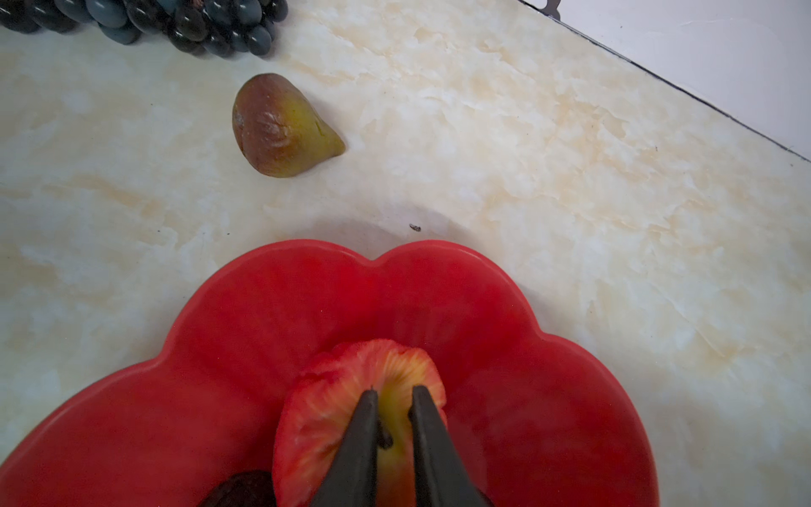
The hand-frame displacement from the fingertips to the red flower-shaped fruit bowl at column 170, row 425 is 0.090 m to the left, 0.023 m down and 0.008 m forward.
